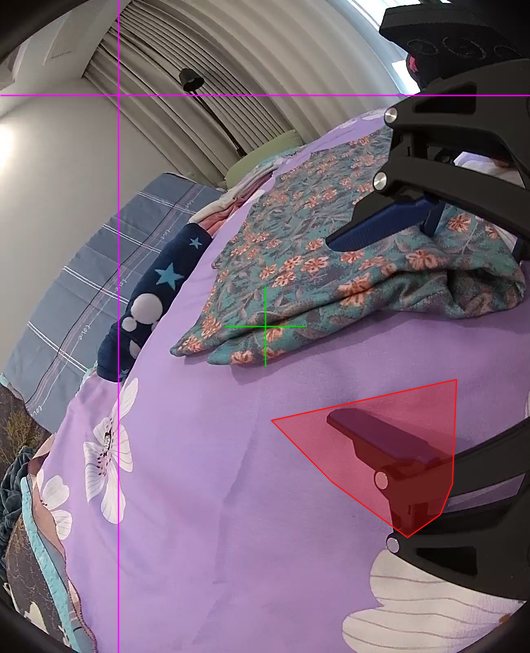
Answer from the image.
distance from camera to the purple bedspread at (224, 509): 11.4 cm
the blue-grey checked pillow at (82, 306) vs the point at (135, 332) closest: the point at (135, 332)
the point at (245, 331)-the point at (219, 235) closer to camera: the point at (245, 331)
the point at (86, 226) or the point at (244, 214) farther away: the point at (86, 226)
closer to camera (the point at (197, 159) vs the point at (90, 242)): the point at (90, 242)
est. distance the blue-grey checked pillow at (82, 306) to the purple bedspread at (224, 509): 101.7 cm
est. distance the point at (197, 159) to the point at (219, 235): 145.5 cm
